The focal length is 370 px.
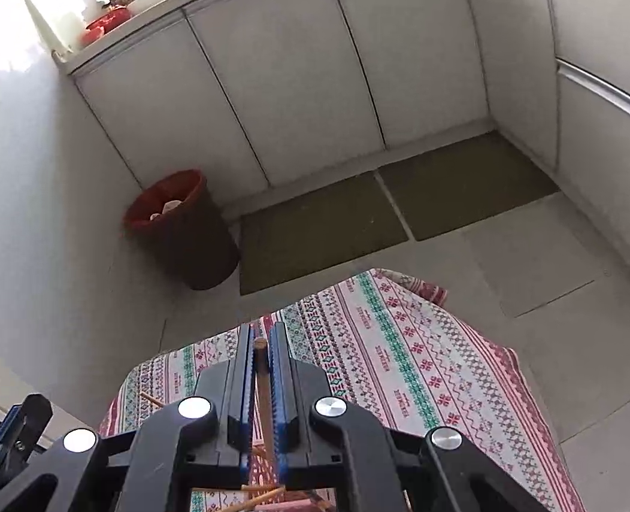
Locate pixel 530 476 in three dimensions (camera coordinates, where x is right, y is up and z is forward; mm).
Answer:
(244, -237, 297)

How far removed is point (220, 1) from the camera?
0.78m

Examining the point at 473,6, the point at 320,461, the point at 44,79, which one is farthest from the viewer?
the point at 473,6

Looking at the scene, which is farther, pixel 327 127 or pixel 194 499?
pixel 327 127

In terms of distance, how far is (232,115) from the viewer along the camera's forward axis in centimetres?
101.5

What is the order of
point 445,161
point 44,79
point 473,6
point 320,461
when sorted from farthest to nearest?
point 445,161
point 473,6
point 44,79
point 320,461

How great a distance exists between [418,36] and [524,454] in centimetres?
104.1

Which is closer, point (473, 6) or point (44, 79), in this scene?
point (44, 79)

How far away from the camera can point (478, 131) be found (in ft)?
3.80

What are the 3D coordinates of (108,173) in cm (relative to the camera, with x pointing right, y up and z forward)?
(-60.1, 24.4, 94.5)

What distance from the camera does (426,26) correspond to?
2.940 ft

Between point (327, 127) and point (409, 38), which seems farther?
point (327, 127)

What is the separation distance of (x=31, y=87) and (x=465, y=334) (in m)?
1.07

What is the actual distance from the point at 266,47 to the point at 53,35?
0.64 meters

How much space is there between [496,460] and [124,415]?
0.55m

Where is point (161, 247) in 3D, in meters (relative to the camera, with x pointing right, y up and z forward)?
(-0.427, 0.022, 0.970)

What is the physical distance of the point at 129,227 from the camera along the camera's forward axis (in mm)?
923

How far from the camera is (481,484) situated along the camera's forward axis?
0.06 metres

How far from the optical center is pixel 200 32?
831 millimetres

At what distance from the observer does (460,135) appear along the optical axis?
1168 mm

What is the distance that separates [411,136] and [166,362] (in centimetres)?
99.4

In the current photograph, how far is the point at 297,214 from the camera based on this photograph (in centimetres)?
120.8

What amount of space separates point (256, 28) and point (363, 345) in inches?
33.25
